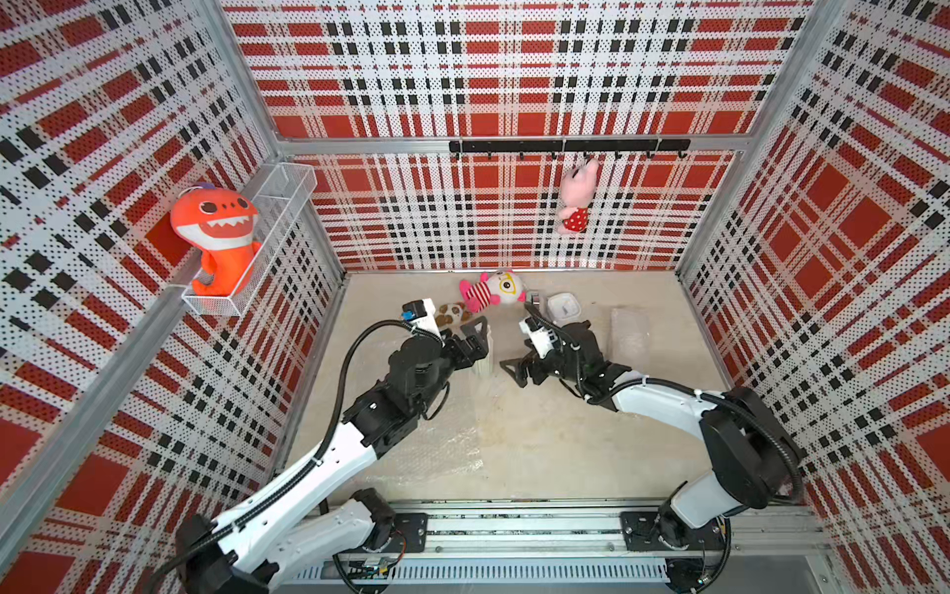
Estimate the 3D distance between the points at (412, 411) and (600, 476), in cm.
52.2
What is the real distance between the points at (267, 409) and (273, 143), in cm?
65.5
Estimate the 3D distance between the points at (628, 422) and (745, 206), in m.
0.656
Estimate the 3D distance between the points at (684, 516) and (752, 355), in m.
0.522
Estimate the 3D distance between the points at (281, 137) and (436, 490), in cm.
92.8
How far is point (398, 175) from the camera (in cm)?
100.4
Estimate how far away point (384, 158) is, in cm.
96.0
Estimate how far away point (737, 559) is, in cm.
72.3
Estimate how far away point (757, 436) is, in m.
0.487
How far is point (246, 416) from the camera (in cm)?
81.9
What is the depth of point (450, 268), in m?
1.291
